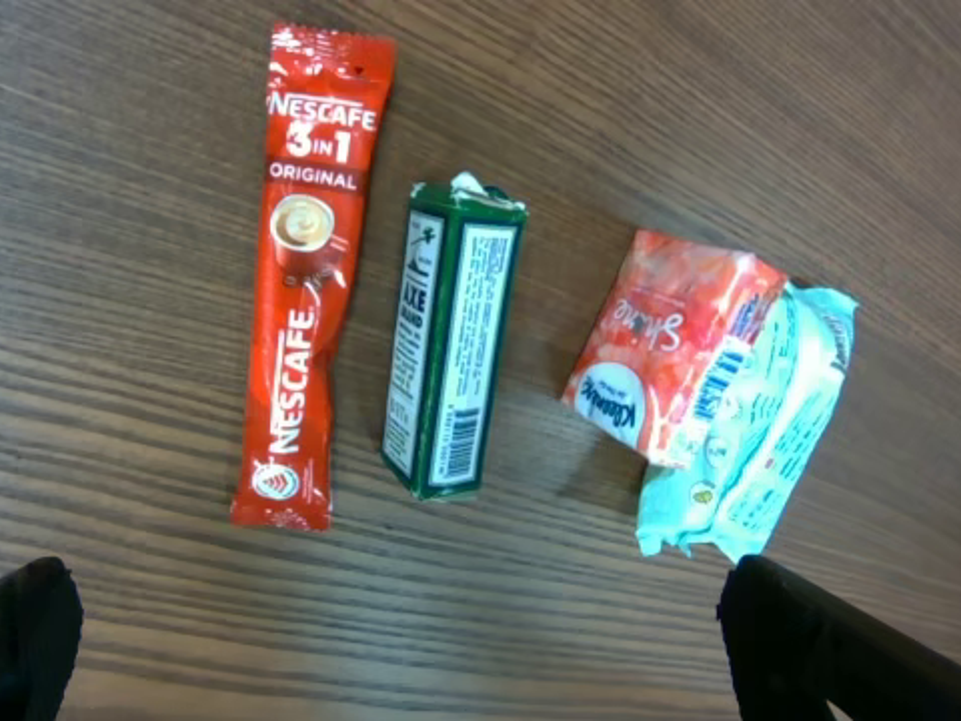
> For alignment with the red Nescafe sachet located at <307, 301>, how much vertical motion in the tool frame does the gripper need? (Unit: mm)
up: 3
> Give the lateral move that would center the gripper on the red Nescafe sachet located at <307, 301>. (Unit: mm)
left: 28
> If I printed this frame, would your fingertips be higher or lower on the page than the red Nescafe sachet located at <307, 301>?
lower
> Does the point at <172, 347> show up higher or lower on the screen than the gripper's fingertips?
higher
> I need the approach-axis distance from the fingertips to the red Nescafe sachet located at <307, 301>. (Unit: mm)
112
